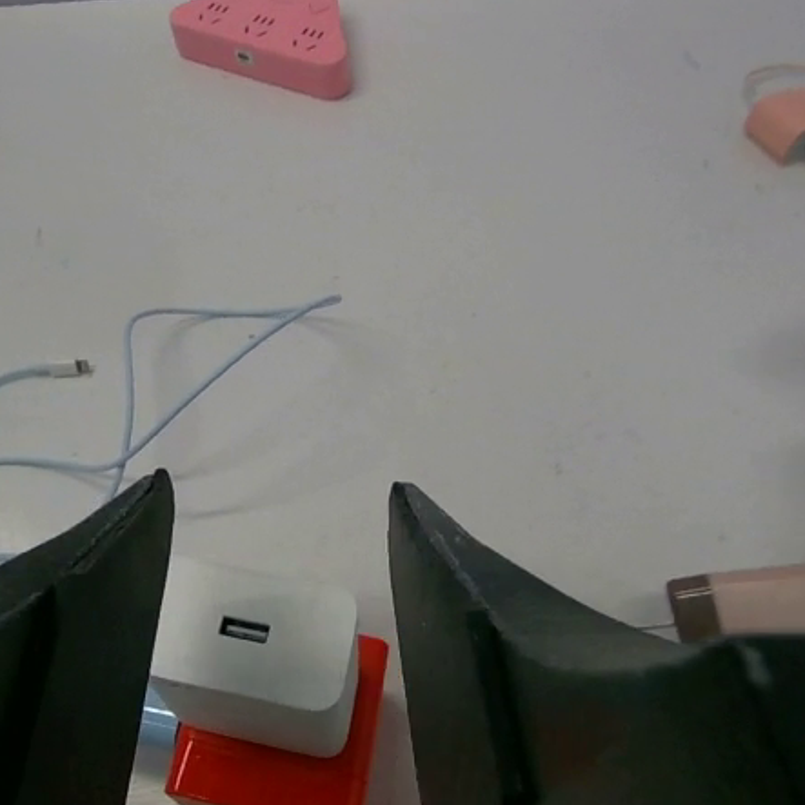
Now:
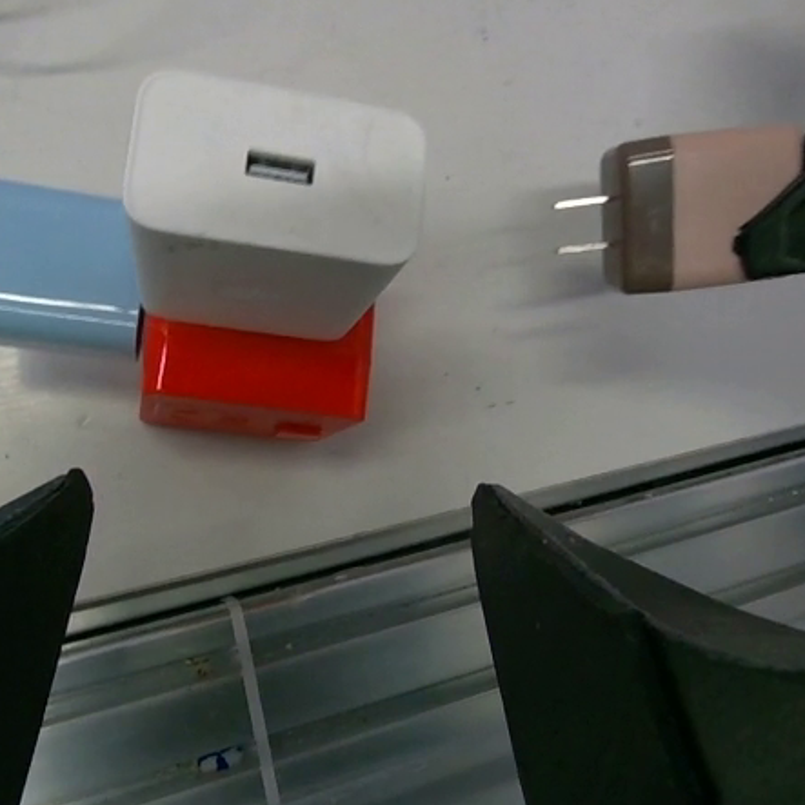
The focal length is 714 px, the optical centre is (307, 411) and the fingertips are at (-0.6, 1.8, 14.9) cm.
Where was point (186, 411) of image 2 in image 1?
out of view
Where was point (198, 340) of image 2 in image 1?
[215, 748]
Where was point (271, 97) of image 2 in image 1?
[247, 578]
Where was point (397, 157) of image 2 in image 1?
[332, 624]
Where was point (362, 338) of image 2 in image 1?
[358, 757]
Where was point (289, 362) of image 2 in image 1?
[289, 775]
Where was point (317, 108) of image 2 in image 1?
[276, 586]
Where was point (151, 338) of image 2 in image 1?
[181, 742]
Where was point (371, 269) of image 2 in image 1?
[308, 712]
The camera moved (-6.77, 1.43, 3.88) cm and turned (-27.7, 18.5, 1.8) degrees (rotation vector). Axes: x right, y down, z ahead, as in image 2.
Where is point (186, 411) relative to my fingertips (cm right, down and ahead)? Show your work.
Match in image 1: out of view, so can't triangulate
Depth by eye: about 19.7 cm
Right of the camera = (x - centre x) * depth / focal length = (186 - 307) * 19.7 / 714 = -3.3 cm
Down from the camera = (y - centre y) * depth / focal length = (411 - 411) * 19.7 / 714 = 0.0 cm
Offset = (right, down, depth) - fingertips = (-3.3, 0.0, 19.7) - (-0.6, 1.8, 14.9) = (-2.7, -1.8, 4.8) cm
Between the fingers? no
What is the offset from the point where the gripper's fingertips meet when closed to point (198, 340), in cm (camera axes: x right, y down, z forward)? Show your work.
Match in image 1: (215, 748)
Lens distortion: small
Without the rotation = (215, 748) rotated by (27.7, -18.5, -1.8) degrees = (-14, 397)
Disparity in x = -14 - 198 = -212 px
Pixels from centre = -14 - 307 = -321 px
Depth = (focal length * move right - pixels from centre * move ahead) / disparity = (714 * (-6.77) - (-321) * 3.88) / (-212) = (-4833.78 - (-1245.48)) / (-212) = -3588.3 / (-212) = 16.9 cm
Right of the camera = (x - centre x) * depth / focal length = (198 - 307) * 16.9 / 714 = -2.6 cm
Down from the camera = (y - centre y) * depth / focal length = (340 - 411) * 16.9 / 714 = -1.7 cm
Offset = (right, down, depth) - fingertips = (-2.6, -1.7, 16.9) - (-0.6, 1.8, 14.9) = (-2.0, -3.5, 2.0) cm
Between the fingers? no
